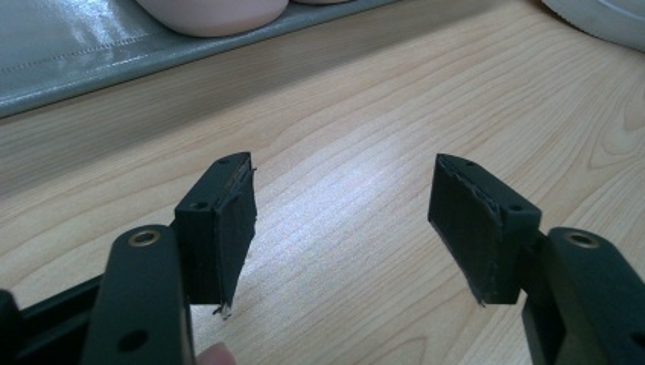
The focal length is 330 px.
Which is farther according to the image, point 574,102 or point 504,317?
point 574,102

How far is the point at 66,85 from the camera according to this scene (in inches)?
6.66

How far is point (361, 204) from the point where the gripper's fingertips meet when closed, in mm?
64

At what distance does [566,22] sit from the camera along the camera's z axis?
33.8 centimetres

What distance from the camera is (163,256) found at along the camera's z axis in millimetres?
68

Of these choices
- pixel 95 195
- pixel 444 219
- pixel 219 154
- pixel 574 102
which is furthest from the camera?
pixel 574 102

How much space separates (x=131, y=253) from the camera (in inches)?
2.69

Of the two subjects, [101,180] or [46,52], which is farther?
[46,52]

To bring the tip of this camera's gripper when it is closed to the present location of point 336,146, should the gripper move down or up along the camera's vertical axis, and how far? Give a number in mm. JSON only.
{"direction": "up", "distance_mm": 23}

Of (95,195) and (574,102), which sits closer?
(95,195)

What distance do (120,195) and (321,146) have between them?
0.103 metres

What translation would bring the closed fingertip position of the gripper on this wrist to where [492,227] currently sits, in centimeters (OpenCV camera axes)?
(3.1, 0.9, -3.2)

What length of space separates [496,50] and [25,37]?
1.083 feet

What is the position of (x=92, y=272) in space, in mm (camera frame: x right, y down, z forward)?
(-93, 36, 132)

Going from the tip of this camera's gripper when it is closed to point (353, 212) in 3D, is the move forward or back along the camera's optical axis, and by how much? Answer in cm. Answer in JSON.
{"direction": "forward", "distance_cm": 5.9}

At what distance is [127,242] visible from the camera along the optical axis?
0.235 feet

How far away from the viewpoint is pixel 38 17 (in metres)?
0.191

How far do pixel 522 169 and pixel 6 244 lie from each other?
0.270 m

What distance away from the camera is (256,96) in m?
0.198

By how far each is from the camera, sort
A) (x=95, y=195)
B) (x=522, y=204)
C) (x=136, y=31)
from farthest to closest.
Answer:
(x=136, y=31), (x=95, y=195), (x=522, y=204)

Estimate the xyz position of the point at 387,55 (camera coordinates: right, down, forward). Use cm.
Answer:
(4.8, -9.5, 24.5)

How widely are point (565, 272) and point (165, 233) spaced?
0.084 meters

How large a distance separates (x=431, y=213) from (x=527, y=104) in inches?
7.46

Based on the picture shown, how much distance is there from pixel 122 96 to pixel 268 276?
0.127 metres

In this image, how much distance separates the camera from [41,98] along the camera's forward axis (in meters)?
0.164

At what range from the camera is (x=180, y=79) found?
0.193m

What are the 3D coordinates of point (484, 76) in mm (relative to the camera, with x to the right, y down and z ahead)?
(127, -83, 257)
